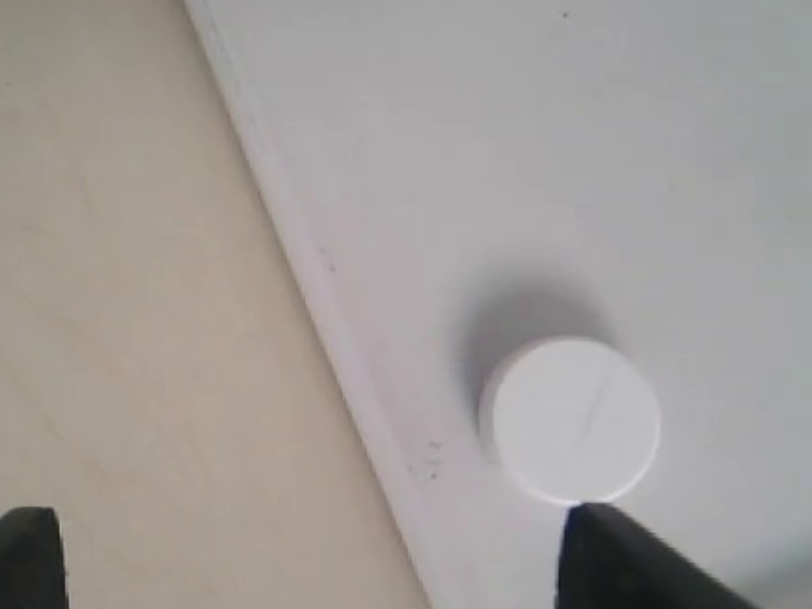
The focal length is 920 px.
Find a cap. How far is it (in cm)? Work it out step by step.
Location: (570, 423)
Endpoints: (479, 421), (660, 421)
Size in pixels = 660 - 479 = 181 px
True size ≈ 4.0 cm
Distance = focal length · true size / size in pixels = 920 · 4.0 / 181 = 20.3 cm
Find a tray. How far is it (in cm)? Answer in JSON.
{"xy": [678, 110], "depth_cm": 22.9}
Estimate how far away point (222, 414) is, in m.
0.224
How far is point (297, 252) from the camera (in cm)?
22.6
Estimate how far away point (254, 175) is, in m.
0.230
